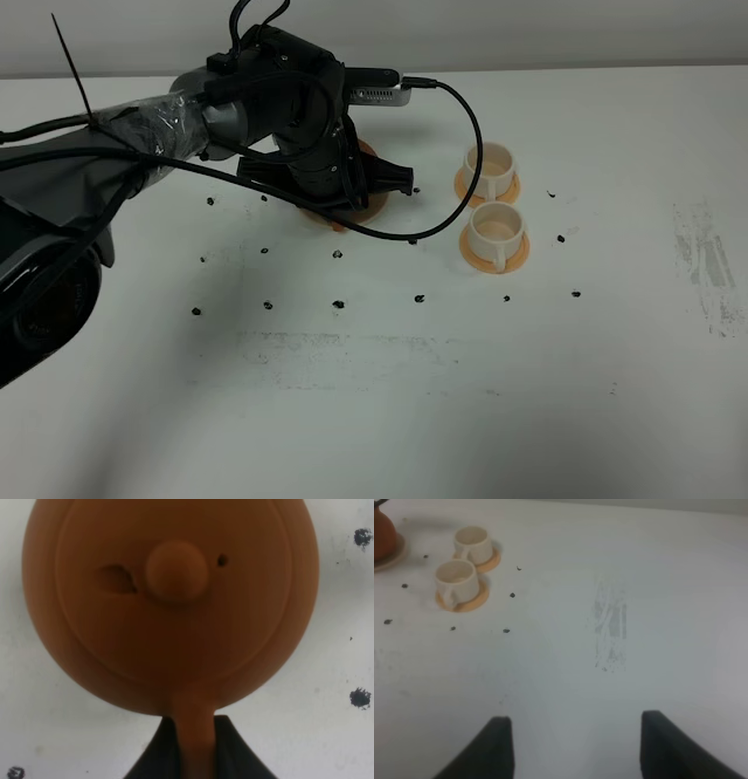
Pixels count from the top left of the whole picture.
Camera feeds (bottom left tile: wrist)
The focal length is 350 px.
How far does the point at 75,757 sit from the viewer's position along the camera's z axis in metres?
0.157

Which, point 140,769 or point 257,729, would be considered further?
point 257,729

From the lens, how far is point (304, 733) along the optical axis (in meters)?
0.162

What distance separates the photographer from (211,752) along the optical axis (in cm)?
9.8

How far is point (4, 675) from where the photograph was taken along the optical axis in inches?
5.84

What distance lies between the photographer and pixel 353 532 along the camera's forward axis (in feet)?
0.488

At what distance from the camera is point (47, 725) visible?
0.503 feet

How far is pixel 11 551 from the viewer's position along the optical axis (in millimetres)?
140

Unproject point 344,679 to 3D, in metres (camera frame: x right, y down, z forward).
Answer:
(0.069, 0.017, 0.159)

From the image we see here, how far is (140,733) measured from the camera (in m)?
0.157

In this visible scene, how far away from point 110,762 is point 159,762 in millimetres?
78

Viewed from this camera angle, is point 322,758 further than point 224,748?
Yes

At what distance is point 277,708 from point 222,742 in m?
0.067

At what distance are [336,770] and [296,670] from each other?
0.172 ft

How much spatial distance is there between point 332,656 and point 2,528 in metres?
0.146

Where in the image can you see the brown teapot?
[176,615]

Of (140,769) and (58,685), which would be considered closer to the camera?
(140,769)

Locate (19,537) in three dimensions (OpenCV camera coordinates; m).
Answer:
(-0.067, -0.041, 0.140)
